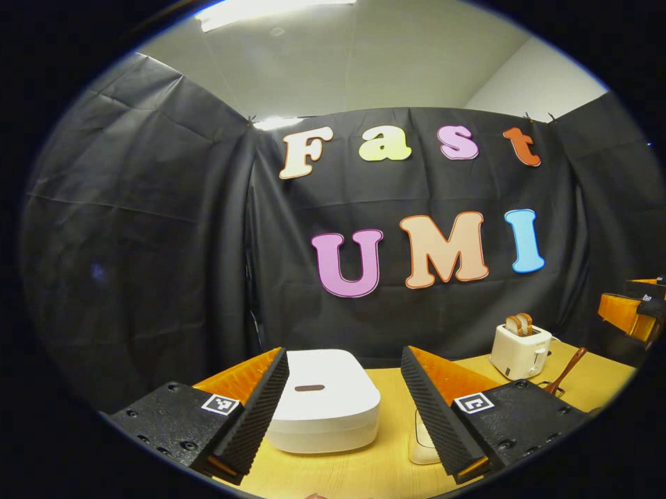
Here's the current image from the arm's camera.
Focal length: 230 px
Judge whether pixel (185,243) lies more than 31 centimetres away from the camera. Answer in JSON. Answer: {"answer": true}
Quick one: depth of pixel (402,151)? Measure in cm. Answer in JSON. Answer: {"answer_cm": 81.1}
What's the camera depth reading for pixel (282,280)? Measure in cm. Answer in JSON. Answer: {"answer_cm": 88.0}
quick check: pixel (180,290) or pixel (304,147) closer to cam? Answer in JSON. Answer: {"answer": "pixel (180,290)"}
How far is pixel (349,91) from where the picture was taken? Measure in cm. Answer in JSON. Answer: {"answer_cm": 98.6}
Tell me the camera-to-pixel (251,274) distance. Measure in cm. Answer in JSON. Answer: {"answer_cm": 88.6}
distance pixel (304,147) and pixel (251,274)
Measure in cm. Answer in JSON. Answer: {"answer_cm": 71.1}
